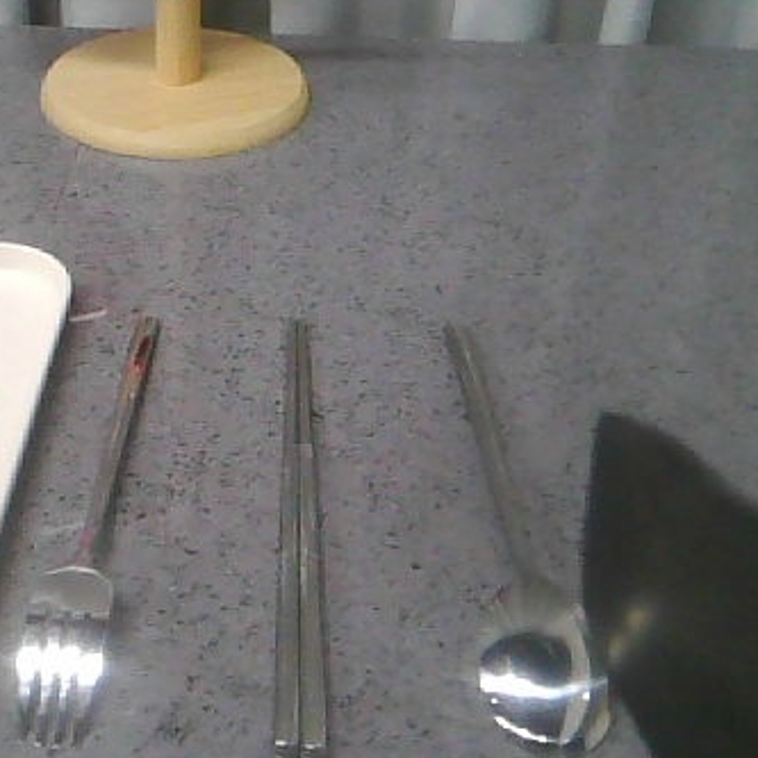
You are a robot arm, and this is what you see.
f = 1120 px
Query: Which way would a fan aimed from the fork at (x=67, y=620) at the spoon at (x=542, y=679) push the air, right or left as seen by the camera?
Options: left | right
Result: right
Query: If you stood opposite the camera facing the lens, which side is the fork at (x=67, y=620) on, left or right?
Options: right | left
Result: right
Query: Would nudging the spoon at (x=542, y=679) a little to the left in the camera's view make the gap between the spoon at (x=542, y=679) and the gripper larger or smaller?
Options: smaller | larger
Result: smaller
